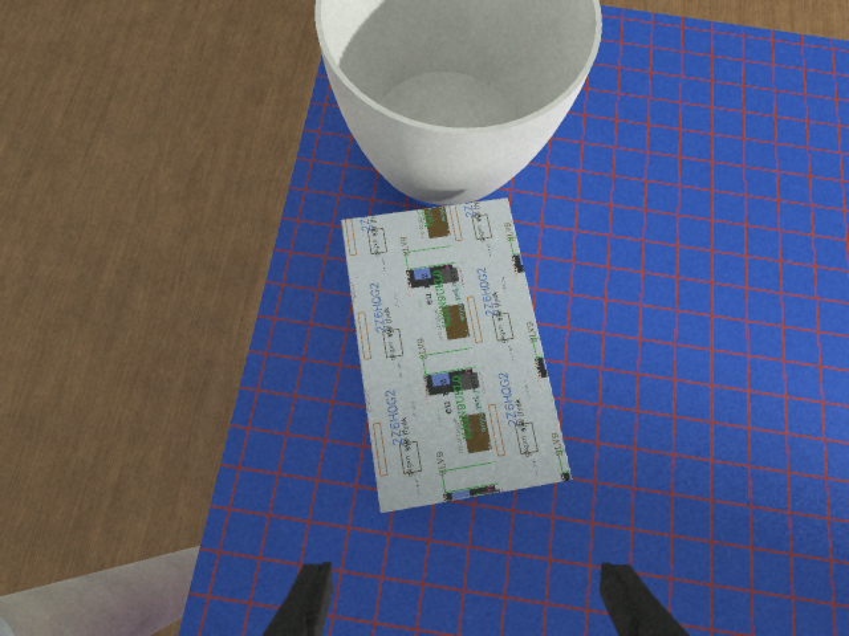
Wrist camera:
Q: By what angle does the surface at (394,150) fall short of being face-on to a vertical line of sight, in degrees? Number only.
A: 84
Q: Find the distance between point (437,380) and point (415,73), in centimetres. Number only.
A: 35.2
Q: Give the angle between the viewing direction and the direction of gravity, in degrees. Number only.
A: 17
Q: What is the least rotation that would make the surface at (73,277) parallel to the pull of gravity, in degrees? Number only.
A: 90
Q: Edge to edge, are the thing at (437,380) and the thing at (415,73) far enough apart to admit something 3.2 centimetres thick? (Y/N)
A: N.
